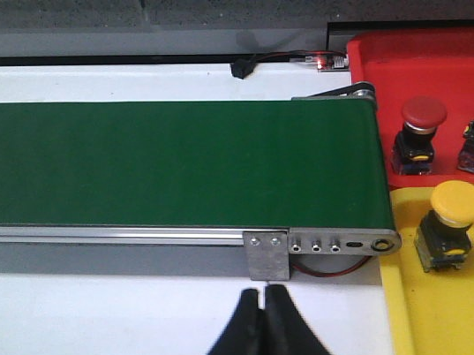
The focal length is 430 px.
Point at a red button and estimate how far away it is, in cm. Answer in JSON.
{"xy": [425, 112], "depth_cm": 37.1}
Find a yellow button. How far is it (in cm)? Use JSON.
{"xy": [460, 203], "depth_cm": 30.5}
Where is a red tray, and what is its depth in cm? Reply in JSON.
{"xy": [454, 65], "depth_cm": 53.6}
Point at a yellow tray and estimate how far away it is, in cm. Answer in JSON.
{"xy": [468, 326], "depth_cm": 32.4}
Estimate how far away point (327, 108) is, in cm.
39.6
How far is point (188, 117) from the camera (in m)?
0.401
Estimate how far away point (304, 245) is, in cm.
31.6
